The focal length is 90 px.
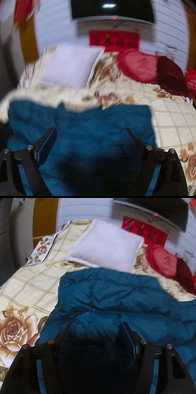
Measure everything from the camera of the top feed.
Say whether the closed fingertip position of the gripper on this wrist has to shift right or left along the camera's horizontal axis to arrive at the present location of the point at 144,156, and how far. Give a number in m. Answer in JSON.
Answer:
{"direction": "right", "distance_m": 0.056}

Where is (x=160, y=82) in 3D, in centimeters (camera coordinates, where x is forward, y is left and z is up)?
(64.5, -53.2, 13.3)

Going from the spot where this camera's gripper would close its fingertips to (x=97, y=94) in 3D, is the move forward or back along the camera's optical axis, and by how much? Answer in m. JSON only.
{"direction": "forward", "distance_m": 0.353}

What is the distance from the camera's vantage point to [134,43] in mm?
714

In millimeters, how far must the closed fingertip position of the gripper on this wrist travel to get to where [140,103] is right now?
368

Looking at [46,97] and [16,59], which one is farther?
[16,59]

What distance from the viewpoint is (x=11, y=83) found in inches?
38.44

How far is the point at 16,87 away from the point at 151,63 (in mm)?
1956

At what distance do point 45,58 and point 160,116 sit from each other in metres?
0.908

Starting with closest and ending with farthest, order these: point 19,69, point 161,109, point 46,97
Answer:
point 161,109, point 46,97, point 19,69

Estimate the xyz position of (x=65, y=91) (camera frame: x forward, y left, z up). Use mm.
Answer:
(522, 193, 42)

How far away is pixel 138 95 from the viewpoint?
47.8 centimetres

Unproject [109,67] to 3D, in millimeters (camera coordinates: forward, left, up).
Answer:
(749, -100, 256)

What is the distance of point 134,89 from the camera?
0.599 meters

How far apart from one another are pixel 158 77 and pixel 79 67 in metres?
0.646

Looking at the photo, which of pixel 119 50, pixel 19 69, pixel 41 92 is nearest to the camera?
pixel 41 92

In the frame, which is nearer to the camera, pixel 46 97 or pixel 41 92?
pixel 46 97

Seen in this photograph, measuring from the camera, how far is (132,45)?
0.732 meters

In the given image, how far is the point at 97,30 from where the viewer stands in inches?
27.44

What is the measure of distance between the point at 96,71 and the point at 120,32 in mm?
456

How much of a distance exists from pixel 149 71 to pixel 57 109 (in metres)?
0.740

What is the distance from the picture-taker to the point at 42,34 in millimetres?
730

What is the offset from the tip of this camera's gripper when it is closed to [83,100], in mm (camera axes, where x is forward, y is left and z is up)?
(308, 57, 30)

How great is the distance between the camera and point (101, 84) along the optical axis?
65.7 centimetres

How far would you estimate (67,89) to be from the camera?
54.5 centimetres

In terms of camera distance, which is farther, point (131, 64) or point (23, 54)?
point (23, 54)

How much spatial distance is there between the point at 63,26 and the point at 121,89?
2.758 feet
